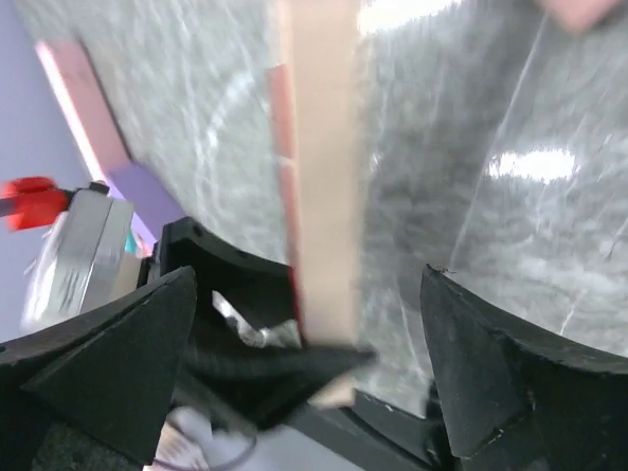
From the lens, the point at (27, 346) is about eighty-one millimetres away.
The actual distance between the strip located at (322, 154) and the point at (593, 120) is close to one hundred thirty-five millimetres.
Checking the point at (404, 149) against the point at (345, 64), the one with less depth is the point at (345, 64).
Between the point at (460, 189) and the strip located at (322, 154), the one that lies farther from the camera is the point at (460, 189).
The distance between the lens and the point at (593, 120) is one hundred ninety-four millimetres.
Between the point at (345, 64) and the point at (321, 468), the distance is five hundred forty-two millimetres.
Given the point at (321, 468) and the point at (101, 215), the farther one from the lens is the point at (321, 468).
Straight-line distance, the point at (460, 189) to the point at (27, 346): two hundred thirty-three millimetres.
